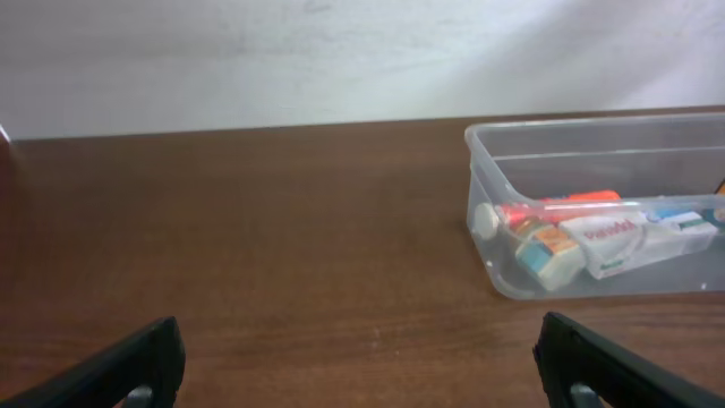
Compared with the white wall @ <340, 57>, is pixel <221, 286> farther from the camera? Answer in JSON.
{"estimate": false}

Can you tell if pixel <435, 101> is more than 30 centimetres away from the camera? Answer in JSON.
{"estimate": true}

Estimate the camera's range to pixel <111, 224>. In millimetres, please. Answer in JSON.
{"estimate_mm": 402}

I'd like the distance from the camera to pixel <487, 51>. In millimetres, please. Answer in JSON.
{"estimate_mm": 563}

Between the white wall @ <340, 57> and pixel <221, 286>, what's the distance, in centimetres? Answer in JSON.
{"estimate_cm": 39.2}

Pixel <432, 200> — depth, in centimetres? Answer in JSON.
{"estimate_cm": 41.7}

